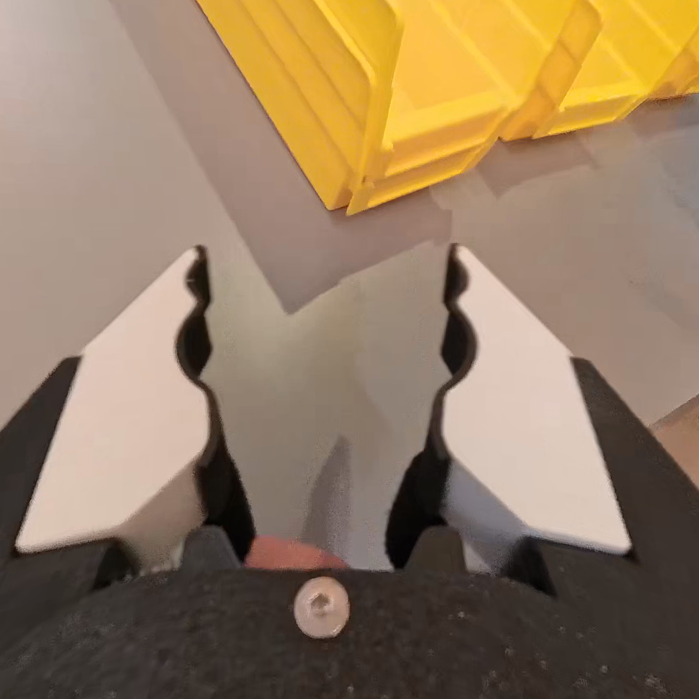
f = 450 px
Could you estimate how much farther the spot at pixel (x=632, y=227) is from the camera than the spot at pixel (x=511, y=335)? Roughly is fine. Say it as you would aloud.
Twenty-three centimetres
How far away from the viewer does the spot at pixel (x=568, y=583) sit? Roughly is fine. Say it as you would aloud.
Six centimetres
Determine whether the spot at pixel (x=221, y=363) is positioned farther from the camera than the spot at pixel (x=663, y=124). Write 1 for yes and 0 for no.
0
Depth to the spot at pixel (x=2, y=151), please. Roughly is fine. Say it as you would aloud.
Twenty-one centimetres
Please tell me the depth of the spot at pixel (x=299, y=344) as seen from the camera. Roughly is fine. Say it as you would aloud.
Twenty-three centimetres
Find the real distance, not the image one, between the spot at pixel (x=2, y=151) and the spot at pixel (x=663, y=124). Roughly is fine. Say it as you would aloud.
Fifty centimetres
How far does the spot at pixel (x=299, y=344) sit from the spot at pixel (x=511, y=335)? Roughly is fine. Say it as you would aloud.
Fifteen centimetres
